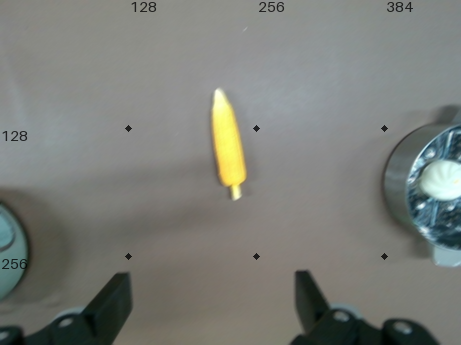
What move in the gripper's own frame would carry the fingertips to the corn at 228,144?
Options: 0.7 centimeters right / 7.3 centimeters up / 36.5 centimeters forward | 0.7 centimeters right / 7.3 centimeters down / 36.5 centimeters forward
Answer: 0.7 centimeters right / 7.3 centimeters up / 36.5 centimeters forward
